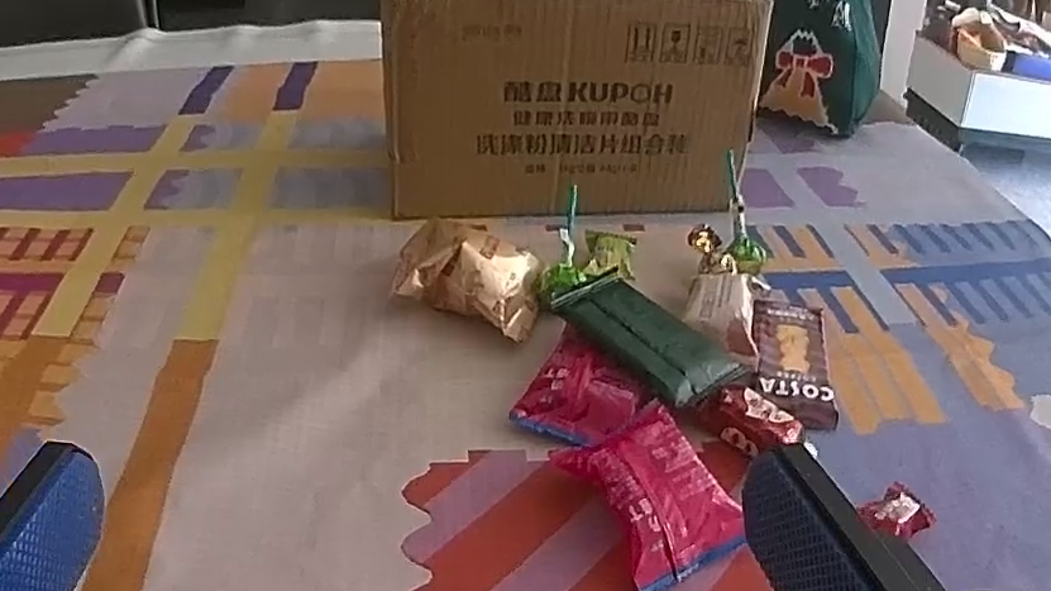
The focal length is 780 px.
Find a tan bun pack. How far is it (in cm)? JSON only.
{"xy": [467, 270], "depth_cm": 37.9}
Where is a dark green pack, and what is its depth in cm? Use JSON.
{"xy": [650, 339], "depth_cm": 33.8}
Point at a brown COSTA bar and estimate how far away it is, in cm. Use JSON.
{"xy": [796, 362], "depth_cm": 34.3}
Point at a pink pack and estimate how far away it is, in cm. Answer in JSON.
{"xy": [654, 497], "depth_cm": 26.2}
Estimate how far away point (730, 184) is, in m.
0.48
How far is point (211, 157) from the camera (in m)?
0.57
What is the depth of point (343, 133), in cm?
60.3
